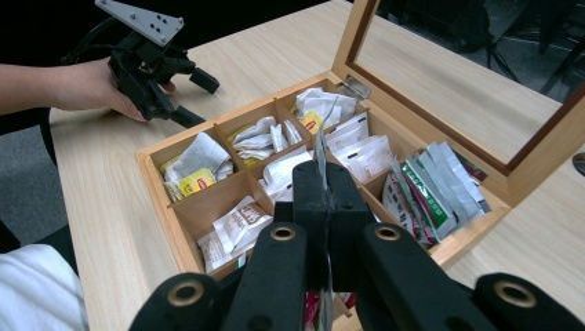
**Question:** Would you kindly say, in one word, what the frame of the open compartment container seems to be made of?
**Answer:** Wood

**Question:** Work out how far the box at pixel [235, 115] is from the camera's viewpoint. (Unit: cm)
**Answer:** ~31.0 cm.

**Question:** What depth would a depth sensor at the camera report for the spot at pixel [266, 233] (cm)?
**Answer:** ~7.1 cm.

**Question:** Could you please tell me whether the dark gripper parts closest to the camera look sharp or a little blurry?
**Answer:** The gripper parts closest to the camera look a little blurry.

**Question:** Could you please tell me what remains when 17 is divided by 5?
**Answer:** A remainder of 2

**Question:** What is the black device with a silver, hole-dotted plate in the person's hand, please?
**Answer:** A hand-held gripper

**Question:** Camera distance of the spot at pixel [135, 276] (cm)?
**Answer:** ~28.0 cm.

